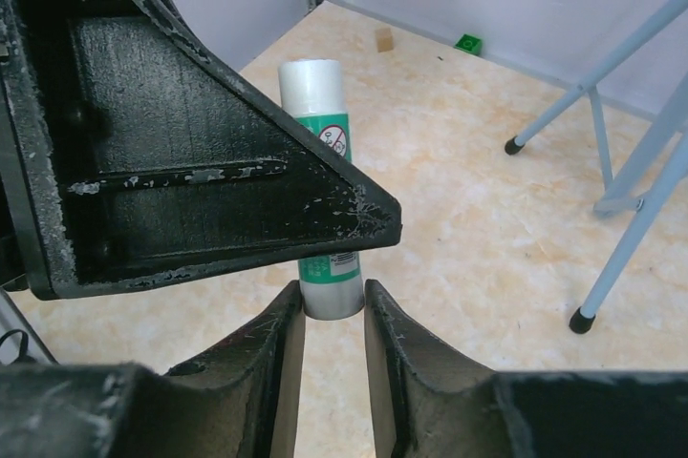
What's the depth of the glue stick in this frame? Its depth is about 11.2 cm.
Sighting down the gripper, is the glue stick within 3.8 cm of that line? (Y/N) N.
